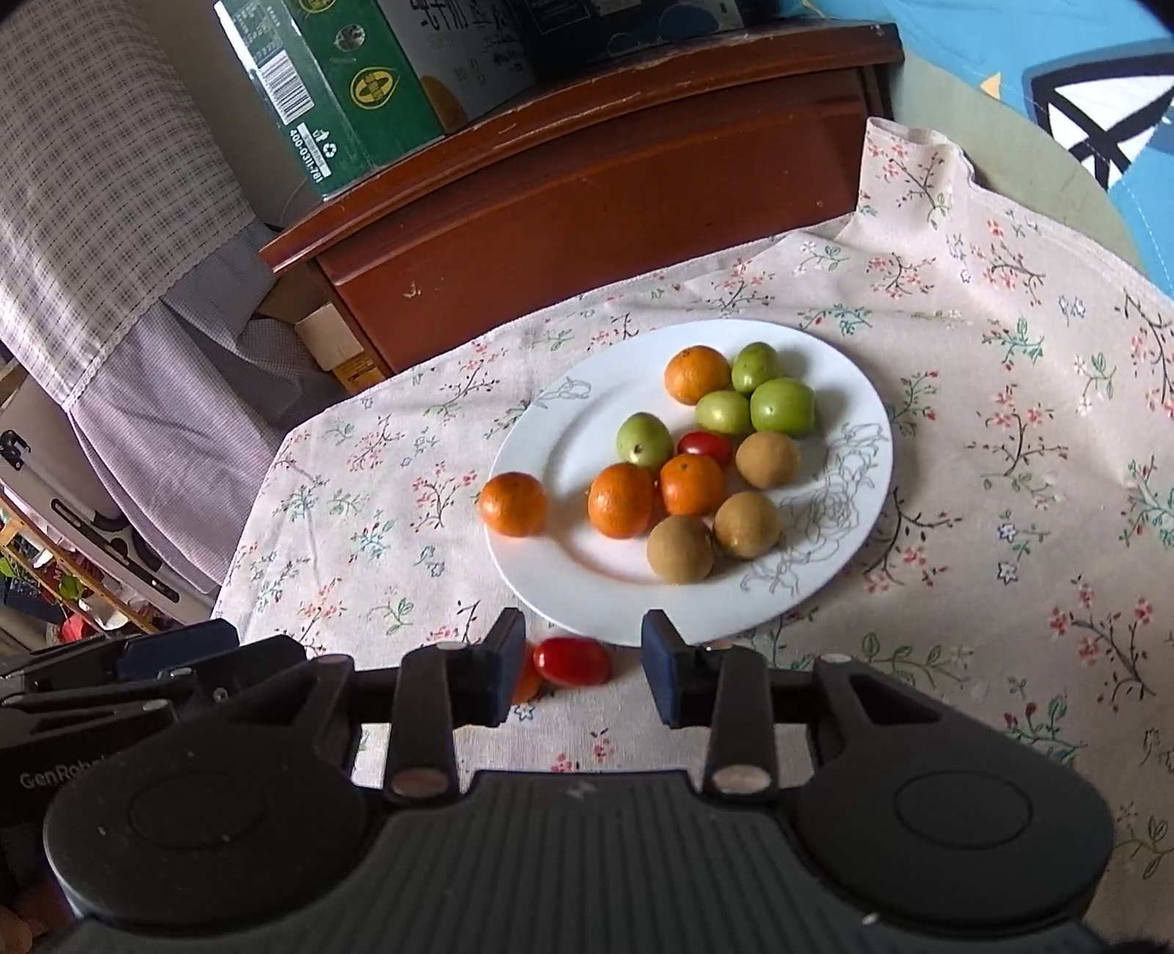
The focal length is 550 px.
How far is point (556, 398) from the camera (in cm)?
32.5
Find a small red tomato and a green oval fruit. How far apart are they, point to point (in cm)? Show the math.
Small red tomato: pixel (564, 660), depth ≈ 20.2 cm
Green oval fruit: pixel (784, 402), depth ≈ 23.3 cm
Gap across the image ≈ 14.4 cm
Depth gap = 23.3 - 20.2 = 3.1 cm
Total distance = √(gap across the image² + depth gap²) = √(14.4² + 3.1²) = 14.7 cm
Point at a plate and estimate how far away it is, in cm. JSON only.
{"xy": [593, 584], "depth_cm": 23.6}
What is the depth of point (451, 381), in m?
0.41
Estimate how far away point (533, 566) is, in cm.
25.1
